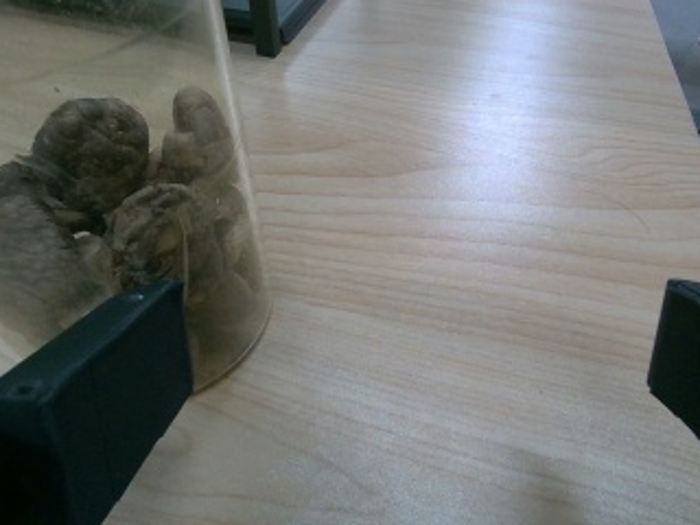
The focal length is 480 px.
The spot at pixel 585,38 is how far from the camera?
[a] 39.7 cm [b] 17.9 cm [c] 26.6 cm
c

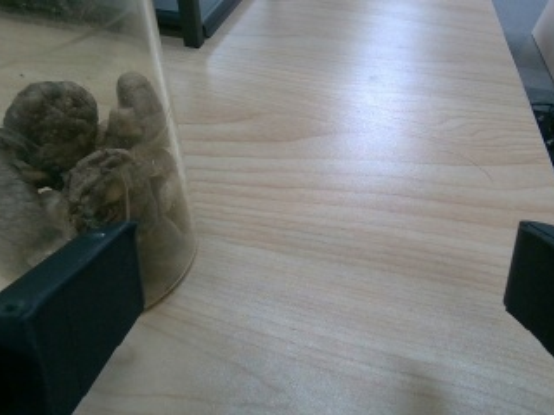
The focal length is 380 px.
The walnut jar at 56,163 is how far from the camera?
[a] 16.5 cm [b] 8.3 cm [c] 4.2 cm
b

